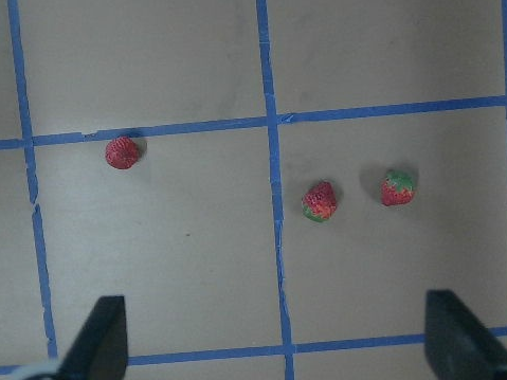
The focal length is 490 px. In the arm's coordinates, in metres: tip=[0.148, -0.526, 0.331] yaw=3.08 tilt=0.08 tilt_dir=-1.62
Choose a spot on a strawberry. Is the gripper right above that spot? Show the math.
Strawberry: at (320, 202)
Spot straight below the gripper: (251, 178)
Error right in the picture ≈ 0.063 m
Error up in the picture ≈ -0.021 m
Picture right, in the arm's axes = (cos(yaw), sin(yaw)) = (cos(3.08), sin(3.08)) = (-0.998, 0.062)
Picture up, in the arm's axes = (-sin(yaw), cos(yaw)) = (-0.062, -0.998)
Move = error right * picture right + error up * picture up = 0.063 * (-0.998, 0.062) + (-0.021) * (-0.062, -0.998) = (-0.062, 0.025) m
Target = tip + move = (0.148, -0.526) + (-0.062, 0.025) = (0.086, -0.501) m
Length of the move = sqrt((-0.062)^2 + 0.025^2) = 0.067 m
Lined up (within 0.02 m)? 0.067 >= 0.02, so no
